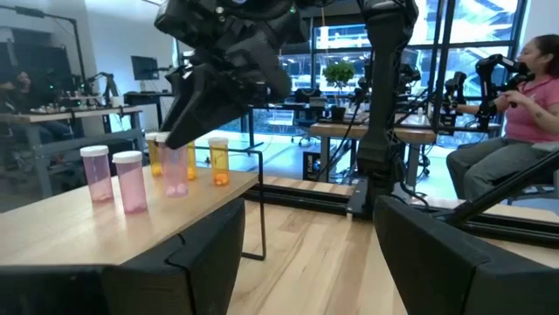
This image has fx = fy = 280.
To line up with the pink bottle at (127, 160), the gripper must shift left.
Moving straight along its axis, the tool tip reaches the level of the pink bottle at (127, 160) after 16.4 cm.
